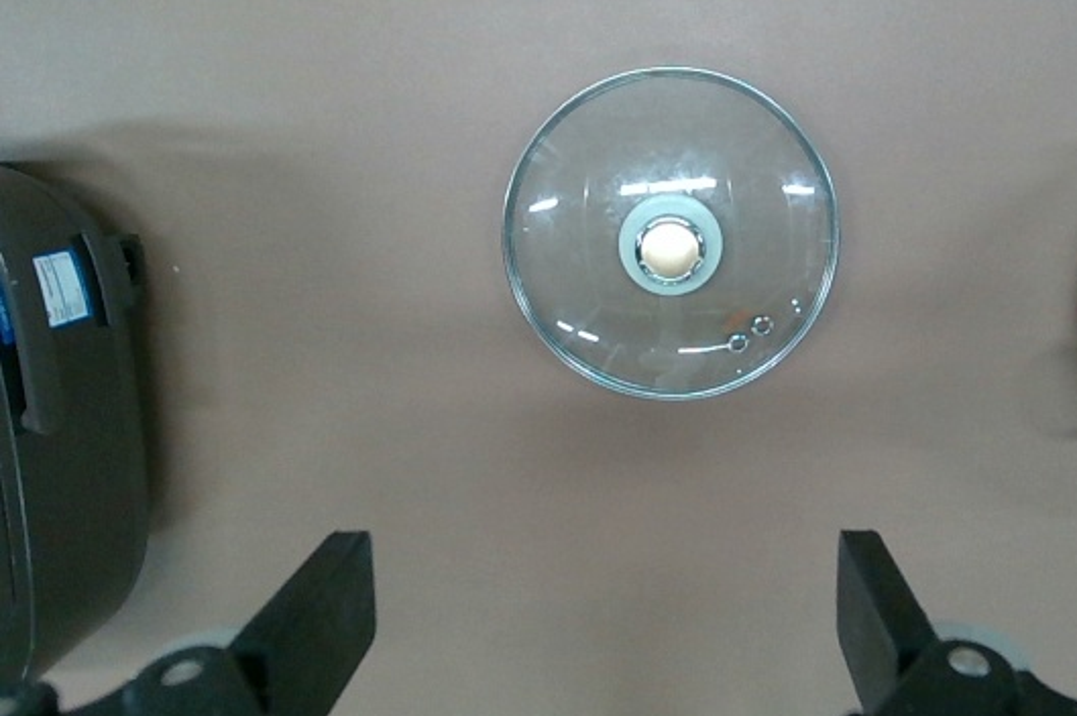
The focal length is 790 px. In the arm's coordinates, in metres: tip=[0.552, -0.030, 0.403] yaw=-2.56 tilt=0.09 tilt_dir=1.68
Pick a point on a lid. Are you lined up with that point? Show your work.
Lid: at (672, 226)
Where the gripper would land: (665, 250)
Gap right in the picture ≈ 0.006 m
Gap up in the picture ≈ 0.014 m
Picture right, in the arm's axes = (cos(yaw), sin(yaw)) = (cos(-2.56), sin(-2.56)) = (-0.836, -0.549)
Picture up, in the arm's axes = (-sin(yaw), cos(yaw)) = (0.549, -0.836)
Move = gap right × picture right + gap up × picture up = 0.006 × (-0.836, -0.549) + 0.014 × (0.549, -0.836) = (0.003, -0.015) m
New position = tip + move = (0.552, -0.030) + (0.003, -0.015) = (0.555, -0.045) m
Length of the move = √(0.003² + (-0.015)²) = 0.015 m
Lined up (within 0.02 m)? 0.015 < 0.02, so yes
